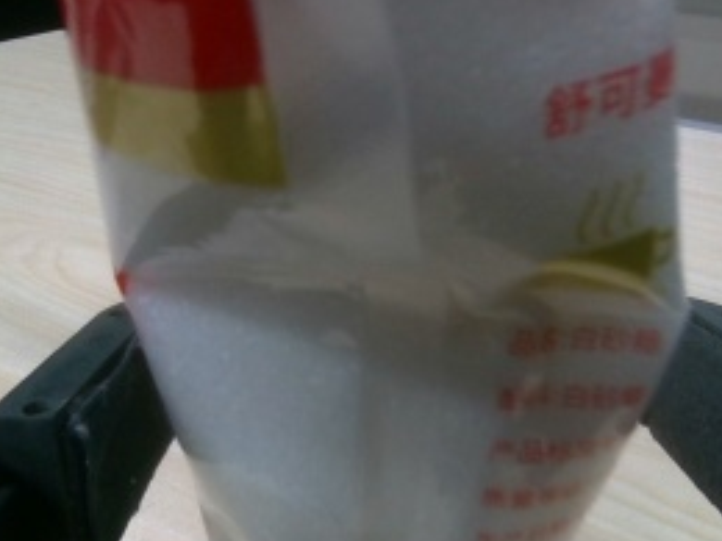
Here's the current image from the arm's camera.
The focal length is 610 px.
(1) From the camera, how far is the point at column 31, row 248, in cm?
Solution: 27.6 centimetres
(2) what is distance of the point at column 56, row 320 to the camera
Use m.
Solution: 0.233 metres
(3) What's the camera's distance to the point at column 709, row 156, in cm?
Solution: 39.2 centimetres
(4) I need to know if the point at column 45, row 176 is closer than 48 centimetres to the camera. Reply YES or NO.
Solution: YES
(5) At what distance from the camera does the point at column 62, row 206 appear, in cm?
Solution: 31.1 centimetres
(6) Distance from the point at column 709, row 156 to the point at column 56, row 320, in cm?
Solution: 39.1 centimetres
